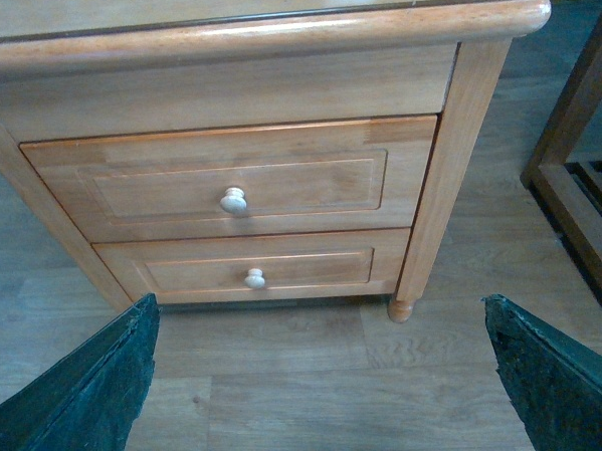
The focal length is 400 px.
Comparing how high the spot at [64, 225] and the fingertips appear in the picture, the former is higher.
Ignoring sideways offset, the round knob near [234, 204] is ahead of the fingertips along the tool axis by 26.9 cm.
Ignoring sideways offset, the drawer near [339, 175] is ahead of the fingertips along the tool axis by 27.9 cm.
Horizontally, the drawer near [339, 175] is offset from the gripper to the right.
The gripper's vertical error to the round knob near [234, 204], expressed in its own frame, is 11.8 cm down.
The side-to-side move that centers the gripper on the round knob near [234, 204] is 5.4 cm left.
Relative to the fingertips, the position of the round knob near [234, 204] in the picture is higher.
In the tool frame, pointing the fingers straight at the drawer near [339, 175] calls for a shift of 4.7 cm right and 9.1 cm down.
